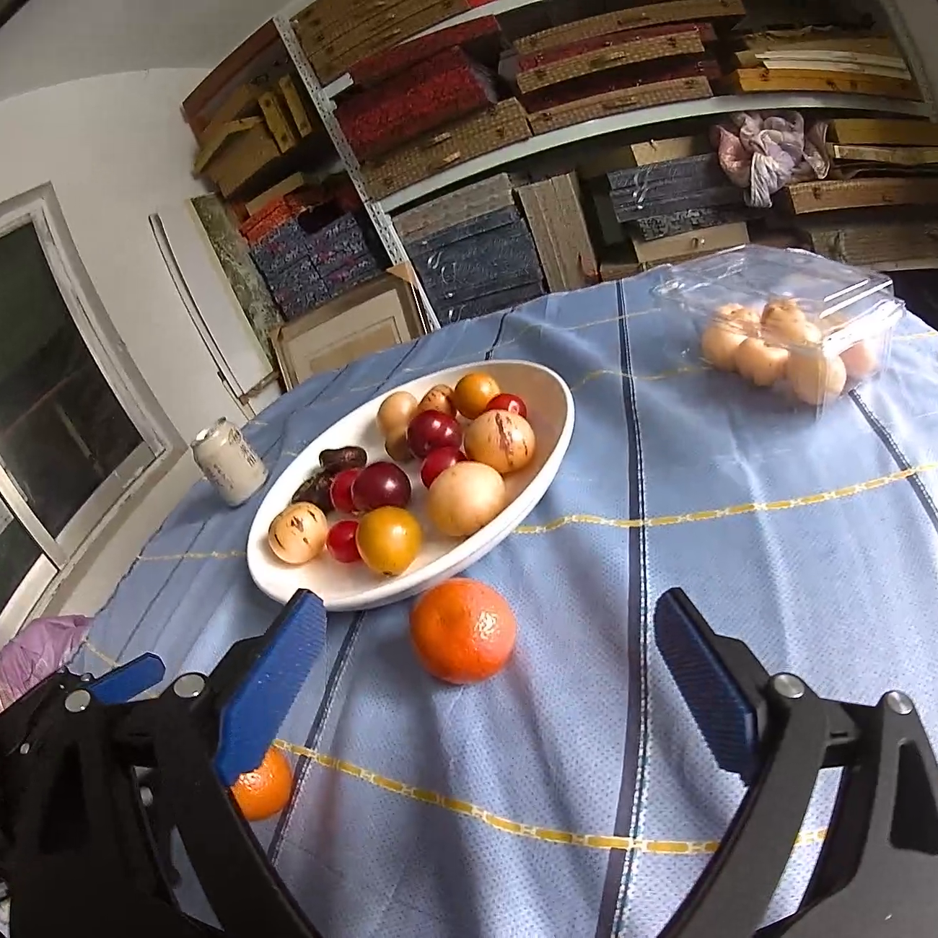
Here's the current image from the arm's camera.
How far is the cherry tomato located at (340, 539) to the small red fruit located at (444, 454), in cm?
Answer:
8.6 cm
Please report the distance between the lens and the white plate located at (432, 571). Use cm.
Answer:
20.2 cm
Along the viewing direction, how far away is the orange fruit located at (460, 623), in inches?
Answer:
6.7 in
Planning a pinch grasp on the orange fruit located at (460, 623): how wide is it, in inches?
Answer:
1.7 in
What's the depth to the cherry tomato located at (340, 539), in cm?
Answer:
26.3 cm
